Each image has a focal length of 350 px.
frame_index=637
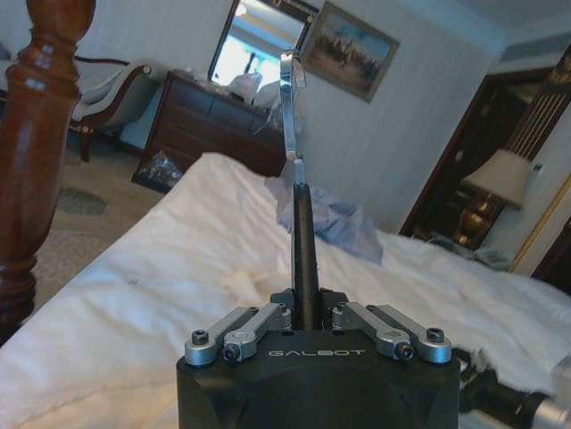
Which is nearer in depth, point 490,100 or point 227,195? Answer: Point 227,195.
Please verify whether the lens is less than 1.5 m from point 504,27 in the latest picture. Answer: No.
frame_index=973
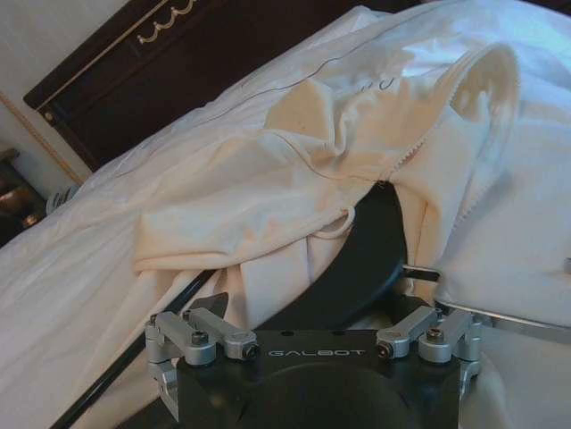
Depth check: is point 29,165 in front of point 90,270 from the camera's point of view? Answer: No.
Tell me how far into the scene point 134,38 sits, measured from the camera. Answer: About 1.60 m.
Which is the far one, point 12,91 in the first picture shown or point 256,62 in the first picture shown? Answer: Point 256,62 in the first picture shown.
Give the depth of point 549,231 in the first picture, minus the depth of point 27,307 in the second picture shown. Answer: 1.70 m.
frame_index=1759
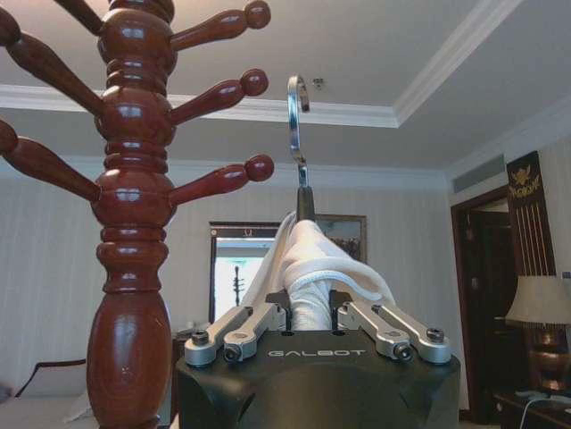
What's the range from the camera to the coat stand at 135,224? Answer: About 0.36 m.
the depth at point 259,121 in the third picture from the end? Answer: About 2.96 m.
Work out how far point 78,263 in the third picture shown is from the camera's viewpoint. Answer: About 3.17 m.
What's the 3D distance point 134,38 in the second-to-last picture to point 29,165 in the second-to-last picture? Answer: About 1.22 m.
